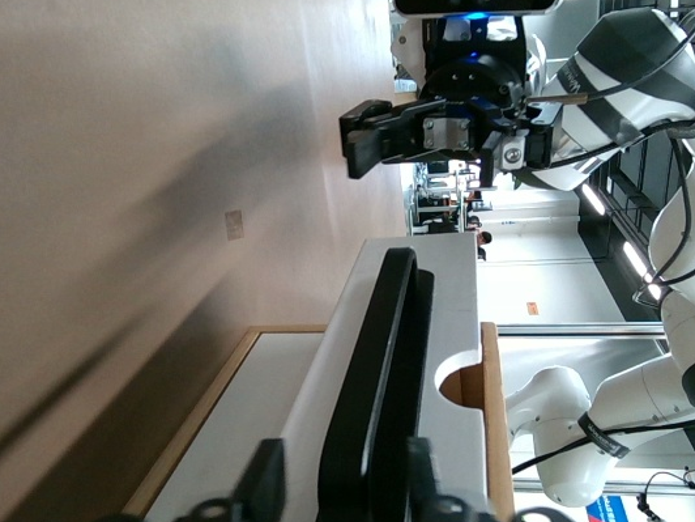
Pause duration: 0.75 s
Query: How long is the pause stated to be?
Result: 0.75 s
Query: Estimate how far the bar located at 367,374 lies from the spot at pixel 477,437 in the physical scene. Round it.
Result: My estimate is 5cm.
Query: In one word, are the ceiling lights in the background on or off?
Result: On
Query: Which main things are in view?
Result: White robot arms, a black gripper, cables, a white panel with a black handle, wooden edging, a wood-toned surface and bright lights are in view.
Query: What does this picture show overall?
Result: It shows a sideways view of a robot workspace, with white robot arms near a wood-toned surface and a white panel that has a long black handle.
Query: How far away does the bar located at 367,374 sit from the point where this was shot? Round it.
Result: Estimated at 18cm.
Query: whats closer to the camera the spot at pixel 604,329 or the spot at pixel 477,437
Result: The spot at pixel 477,437 sits closer.
